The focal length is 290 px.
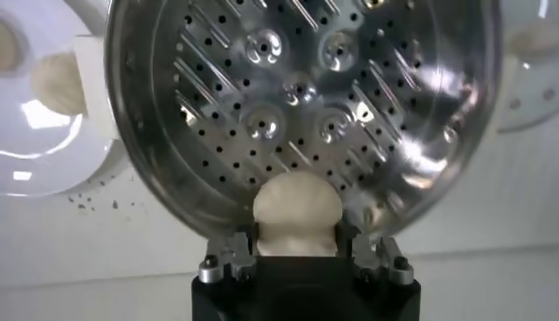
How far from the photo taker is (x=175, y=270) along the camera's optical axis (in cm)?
52.7

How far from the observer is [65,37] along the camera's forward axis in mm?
370

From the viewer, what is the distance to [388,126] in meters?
0.29

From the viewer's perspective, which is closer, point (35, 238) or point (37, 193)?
point (37, 193)

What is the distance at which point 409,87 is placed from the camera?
282mm

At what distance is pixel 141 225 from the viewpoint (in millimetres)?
492

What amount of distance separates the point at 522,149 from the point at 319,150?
40.5 centimetres

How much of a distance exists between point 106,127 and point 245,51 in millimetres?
136

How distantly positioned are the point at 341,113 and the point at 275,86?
7.1 centimetres

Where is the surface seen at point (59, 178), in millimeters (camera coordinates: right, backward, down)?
(-348, -442, 26)

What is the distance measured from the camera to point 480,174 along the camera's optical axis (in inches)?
19.30

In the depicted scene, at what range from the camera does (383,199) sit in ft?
0.95

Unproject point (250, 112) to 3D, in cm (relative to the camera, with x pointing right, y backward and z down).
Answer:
(-3.2, -28.4, -4.9)

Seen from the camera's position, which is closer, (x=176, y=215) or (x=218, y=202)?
(x=176, y=215)

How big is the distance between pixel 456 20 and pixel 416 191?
151mm

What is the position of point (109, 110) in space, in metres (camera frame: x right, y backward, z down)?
(-0.124, -0.204, -0.037)

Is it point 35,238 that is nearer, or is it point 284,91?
point 284,91

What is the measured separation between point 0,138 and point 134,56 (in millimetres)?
366

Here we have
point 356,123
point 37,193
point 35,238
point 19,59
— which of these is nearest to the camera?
point 356,123

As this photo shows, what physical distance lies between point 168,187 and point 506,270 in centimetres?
61.0

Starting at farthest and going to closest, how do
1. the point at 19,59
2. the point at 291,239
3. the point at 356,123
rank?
the point at 19,59 → the point at 356,123 → the point at 291,239

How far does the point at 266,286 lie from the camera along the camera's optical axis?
0.14 metres

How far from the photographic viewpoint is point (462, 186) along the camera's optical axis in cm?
49.8
